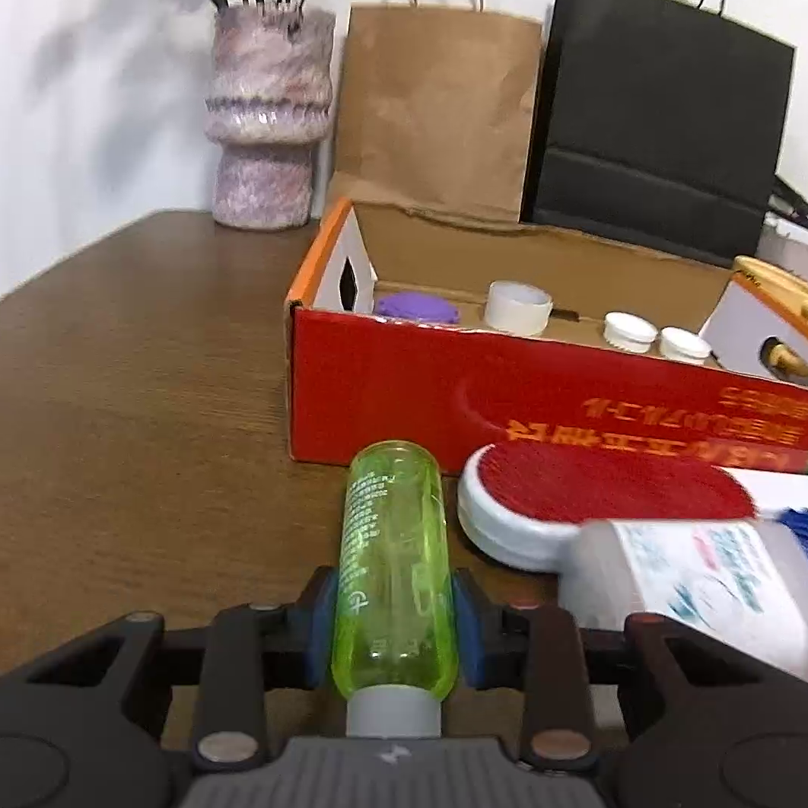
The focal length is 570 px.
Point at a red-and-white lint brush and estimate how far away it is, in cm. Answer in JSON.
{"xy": [597, 501], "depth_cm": 19.7}
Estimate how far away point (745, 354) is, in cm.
37.5
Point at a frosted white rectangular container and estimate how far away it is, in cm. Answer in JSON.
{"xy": [696, 588], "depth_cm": 14.4}
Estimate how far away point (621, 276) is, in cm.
40.9
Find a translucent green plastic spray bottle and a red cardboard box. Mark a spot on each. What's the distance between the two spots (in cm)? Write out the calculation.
Translucent green plastic spray bottle: pixel (396, 565), depth ≈ 13.8 cm
Red cardboard box: pixel (551, 405), depth ≈ 21.9 cm
Difference across the image ≈ 7.6 cm
Depth difference = 21.9 − 13.8 = 8.1 cm
Straight-line distance = √(difference across the image² + depth difference²) = √(7.6² + 8.1²) = 11.1 cm
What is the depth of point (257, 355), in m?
0.316
